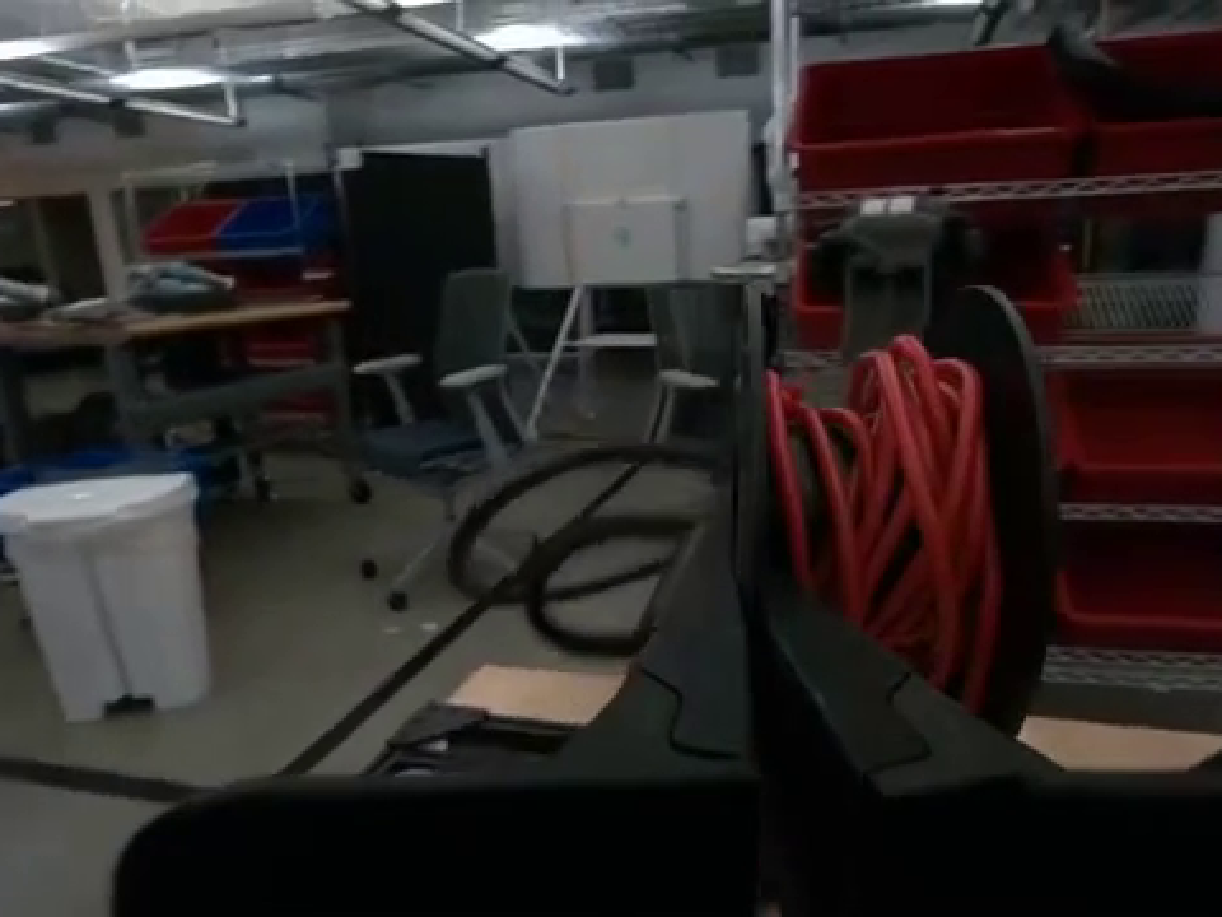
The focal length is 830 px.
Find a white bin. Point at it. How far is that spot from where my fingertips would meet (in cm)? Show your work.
Where the fingertips would meet: pixel (761, 609), depth ≈ 11.0 cm
White bin: pixel (100, 533), depth ≈ 205.9 cm
Forward = object depth − fingertip depth = 205.9 − 11.0 = 194.9 cm
Right of the fingertips ≈ -148.5 cm
Down from the fingertips ≈ 15.2 cm
Straight-line distance = √(forward² + right² + down²) = √(194.9² + (-148.5)² + 15.2²) = 245.5 cm
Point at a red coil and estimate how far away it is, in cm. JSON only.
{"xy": [897, 556], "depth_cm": 11.5}
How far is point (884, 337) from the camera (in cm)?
39.9
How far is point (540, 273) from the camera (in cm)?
506.6
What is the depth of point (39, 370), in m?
3.14
